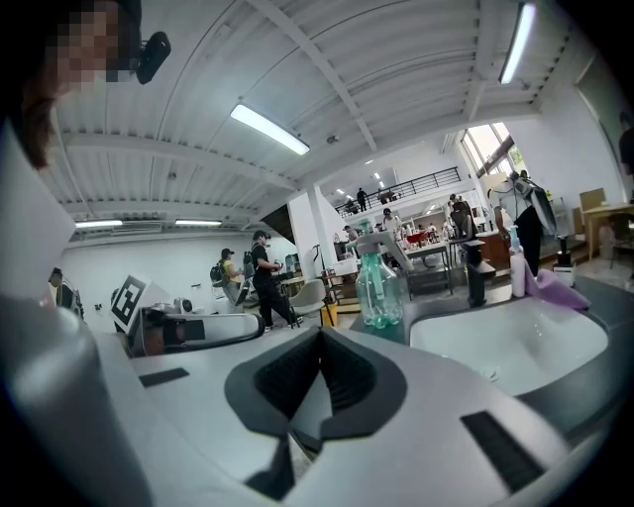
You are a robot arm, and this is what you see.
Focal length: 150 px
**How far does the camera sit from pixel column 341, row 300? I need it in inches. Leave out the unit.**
107.0

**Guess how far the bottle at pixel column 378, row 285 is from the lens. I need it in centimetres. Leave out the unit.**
39.4

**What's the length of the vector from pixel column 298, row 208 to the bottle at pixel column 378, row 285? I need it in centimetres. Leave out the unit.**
398.4

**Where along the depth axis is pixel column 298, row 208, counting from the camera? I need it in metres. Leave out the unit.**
4.062

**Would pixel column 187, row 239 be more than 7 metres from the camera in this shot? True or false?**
false

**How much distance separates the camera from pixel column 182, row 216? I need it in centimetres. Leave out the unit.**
298.2

